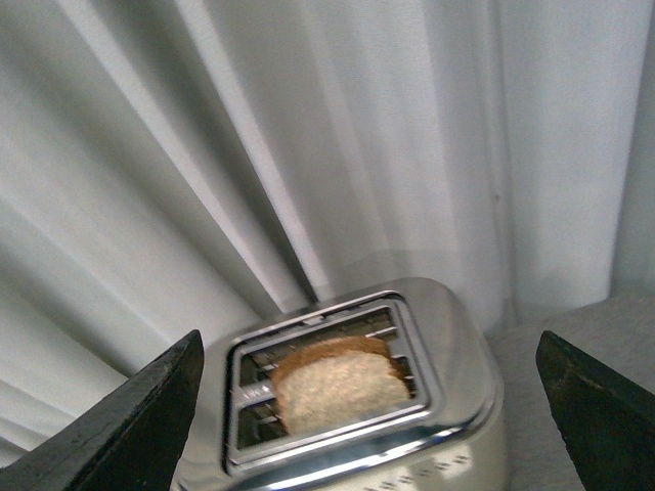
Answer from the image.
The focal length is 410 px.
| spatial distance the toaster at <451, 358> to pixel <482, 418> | 0.05 metres |
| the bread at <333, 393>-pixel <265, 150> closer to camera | the bread at <333, 393> |
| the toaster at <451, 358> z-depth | 0.29 metres |
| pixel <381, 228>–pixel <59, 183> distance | 0.31 metres |
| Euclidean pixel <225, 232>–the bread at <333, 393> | 0.18 metres |
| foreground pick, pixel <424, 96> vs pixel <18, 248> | pixel <424, 96> |
